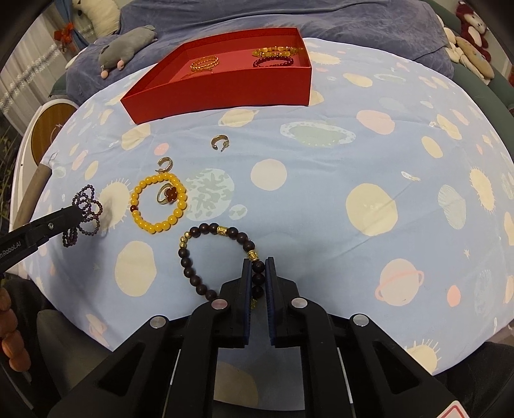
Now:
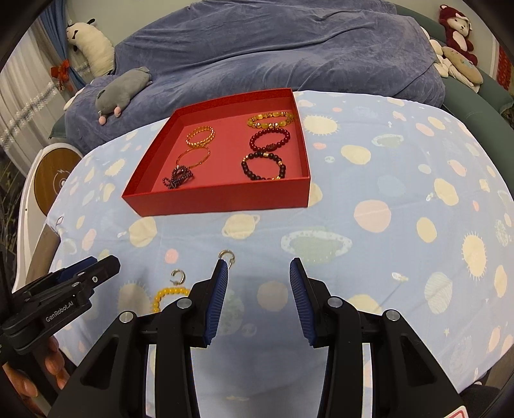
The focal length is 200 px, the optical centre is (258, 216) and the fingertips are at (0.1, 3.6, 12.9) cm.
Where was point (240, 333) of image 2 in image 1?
[226, 216]
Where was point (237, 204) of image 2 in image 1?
[237, 99]
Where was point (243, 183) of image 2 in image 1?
[245, 70]
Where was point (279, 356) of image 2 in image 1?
[274, 246]
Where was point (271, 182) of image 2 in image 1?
[273, 69]
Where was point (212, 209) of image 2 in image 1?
[210, 106]
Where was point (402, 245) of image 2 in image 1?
[409, 151]
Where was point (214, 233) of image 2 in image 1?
[210, 125]
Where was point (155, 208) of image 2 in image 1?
[152, 111]
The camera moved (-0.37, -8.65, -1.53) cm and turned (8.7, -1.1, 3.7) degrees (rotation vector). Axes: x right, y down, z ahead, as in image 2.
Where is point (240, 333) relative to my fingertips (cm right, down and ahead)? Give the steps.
Match in image 1: (226, 216)
Lens distortion: too large to triangulate
Depth ≈ 16.5 cm
Right of the camera ≈ -1.7 cm
Down from the camera ≈ 11.1 cm
Offset = (right, down, depth) - fingertips = (-1.7, 11.1, 16.5) - (0.1, 3.6, 12.9) = (-1.8, 7.5, 3.6) cm
Is that point where the fingertips would close? no
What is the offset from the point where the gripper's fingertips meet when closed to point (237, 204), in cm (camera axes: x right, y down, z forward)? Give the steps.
Match in image 1: (237, 99)
Lens distortion: too large to triangulate
Depth ≈ 22.6 cm
Right of the camera = (x - centre x) × depth / focal length = (237 - 258) × 22.6 / 200 = -2.4 cm
Down from the camera = (y - centre y) × depth / focal length = (204 - 216) × 22.6 / 200 = -1.4 cm
Offset = (right, down, depth) - fingertips = (-2.4, -1.4, 22.6) - (0.1, 3.6, 12.9) = (-2.5, -5.0, 9.7) cm
Is that point where the fingertips would close? no
